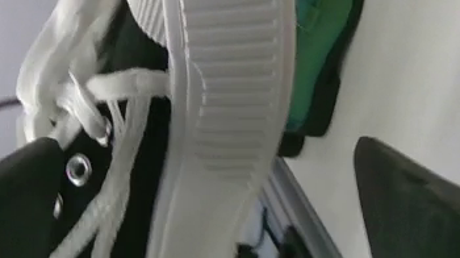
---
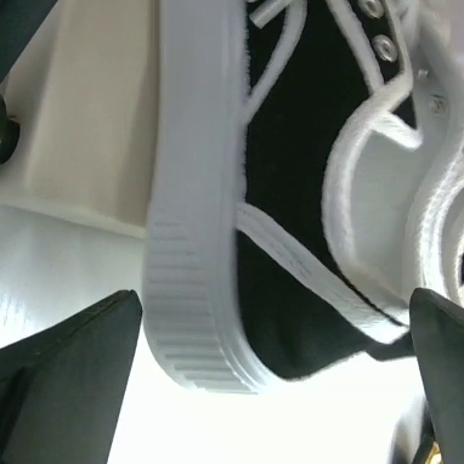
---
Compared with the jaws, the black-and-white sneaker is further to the right in the image.
